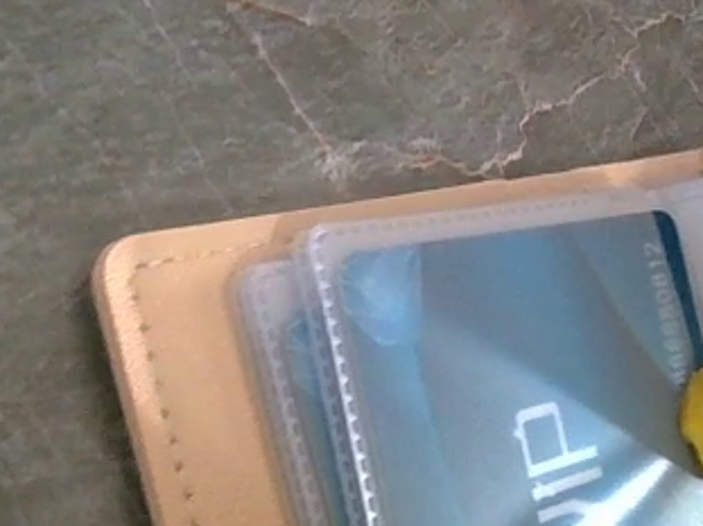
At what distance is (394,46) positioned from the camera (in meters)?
0.127

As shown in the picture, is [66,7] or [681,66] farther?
[681,66]

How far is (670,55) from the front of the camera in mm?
156

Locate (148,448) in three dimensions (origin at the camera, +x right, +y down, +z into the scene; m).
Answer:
(-0.021, 0.019, 0.094)

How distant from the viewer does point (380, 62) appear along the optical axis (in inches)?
4.93

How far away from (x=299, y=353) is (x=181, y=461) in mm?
18

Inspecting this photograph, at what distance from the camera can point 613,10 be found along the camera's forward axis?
0.152 meters

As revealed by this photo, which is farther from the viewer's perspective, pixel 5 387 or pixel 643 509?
pixel 643 509

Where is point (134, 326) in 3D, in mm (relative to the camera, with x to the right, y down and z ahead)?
(-23, 7, 97)

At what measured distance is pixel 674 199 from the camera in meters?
0.141

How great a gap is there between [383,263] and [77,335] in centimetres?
3.7

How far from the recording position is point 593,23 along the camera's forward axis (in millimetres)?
148

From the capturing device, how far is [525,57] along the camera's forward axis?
0.455ft

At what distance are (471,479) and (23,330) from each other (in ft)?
0.177

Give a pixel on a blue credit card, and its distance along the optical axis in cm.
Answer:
(500,357), 11.4 cm

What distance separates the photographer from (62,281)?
0.098 m

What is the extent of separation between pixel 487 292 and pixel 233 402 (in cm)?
3.7

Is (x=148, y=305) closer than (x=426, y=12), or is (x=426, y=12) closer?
(x=148, y=305)
